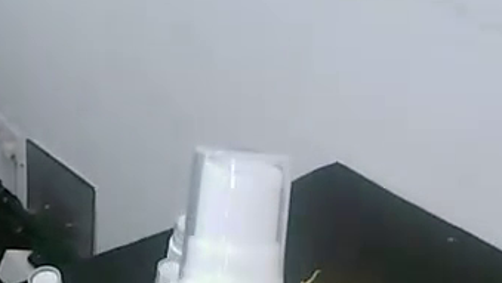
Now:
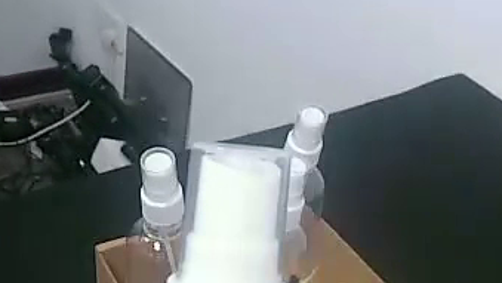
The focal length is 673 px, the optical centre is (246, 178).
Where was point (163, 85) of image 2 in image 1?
[66, 192]
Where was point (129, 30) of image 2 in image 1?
[28, 142]
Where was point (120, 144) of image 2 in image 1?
[27, 254]
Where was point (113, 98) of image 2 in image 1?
[16, 209]
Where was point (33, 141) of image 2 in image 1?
out of view
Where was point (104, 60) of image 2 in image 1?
[5, 172]
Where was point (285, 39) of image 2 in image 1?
[179, 140]
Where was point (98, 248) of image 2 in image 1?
out of view
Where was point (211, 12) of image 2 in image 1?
[107, 119]
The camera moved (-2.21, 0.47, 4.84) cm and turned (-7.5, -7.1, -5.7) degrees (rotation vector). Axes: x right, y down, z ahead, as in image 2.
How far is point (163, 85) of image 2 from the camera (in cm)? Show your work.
In image 1: (66, 192)
Lens distortion: small
With the camera's turn undone = (66, 192) rotated by (7.5, 7.1, 5.7) degrees = (156, 91)
Parallax in x = 156 - 163 = -7 px, too small to triangulate
Estimated depth ≈ 158.1 cm
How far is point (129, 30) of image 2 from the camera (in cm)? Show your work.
In image 1: (28, 142)
Lens distortion: small
With the camera's turn undone = (28, 142) rotated by (7.5, 7.1, 5.7) degrees = (123, 38)
Parallax in y = 38 - 30 = 8 px, too small to triangulate
Estimated depth ≈ 167.4 cm
